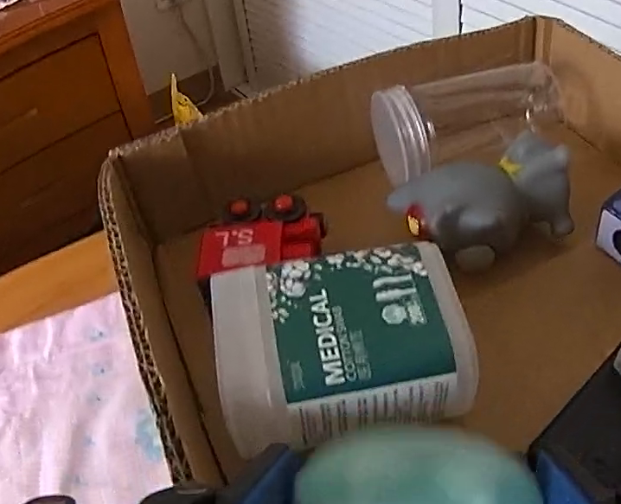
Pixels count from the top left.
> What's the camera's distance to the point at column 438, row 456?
Measured from the camera, the point at column 438, row 456 is 0.13 m away.
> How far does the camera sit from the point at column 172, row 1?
The camera is separated from the point at column 172, row 1 by 1.37 m.
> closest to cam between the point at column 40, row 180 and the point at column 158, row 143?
Comparing how far the point at column 40, row 180 and the point at column 158, row 143 are from the camera, the nearer is the point at column 158, row 143.
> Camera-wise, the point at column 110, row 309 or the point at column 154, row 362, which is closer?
Out of the point at column 110, row 309 and the point at column 154, row 362, closest to the camera is the point at column 154, row 362.
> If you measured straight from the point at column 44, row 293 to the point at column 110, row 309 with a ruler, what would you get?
As the crow flies, the point at column 44, row 293 to the point at column 110, row 309 is 0.05 m.
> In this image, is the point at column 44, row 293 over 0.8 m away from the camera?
no
